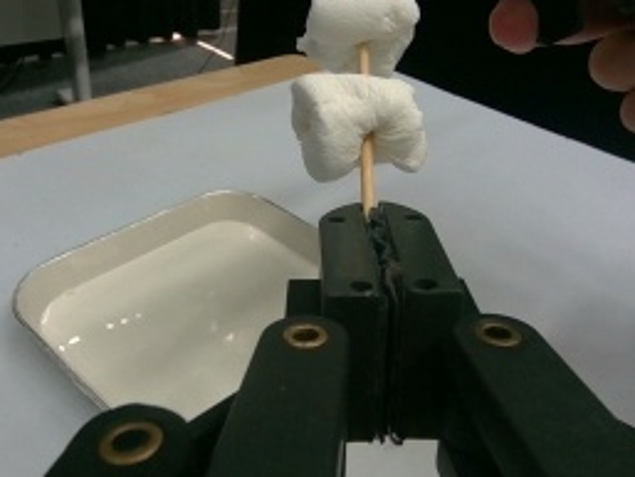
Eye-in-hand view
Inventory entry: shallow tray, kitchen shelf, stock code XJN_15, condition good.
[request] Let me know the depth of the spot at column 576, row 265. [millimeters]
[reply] 347 mm
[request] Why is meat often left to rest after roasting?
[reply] To help it keep its juices
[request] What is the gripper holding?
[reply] It is holding a thin wooden stick with marshmallows on it.
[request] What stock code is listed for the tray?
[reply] The stock code is XJN_15.
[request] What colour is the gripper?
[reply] The gripper is black.
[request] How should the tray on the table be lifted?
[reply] By the rim, keeping it level
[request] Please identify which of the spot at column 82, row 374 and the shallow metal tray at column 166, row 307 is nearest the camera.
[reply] The spot at column 82, row 374
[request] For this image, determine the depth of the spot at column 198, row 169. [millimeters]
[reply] 380 mm
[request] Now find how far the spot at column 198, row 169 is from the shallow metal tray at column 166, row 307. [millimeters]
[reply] 141 mm
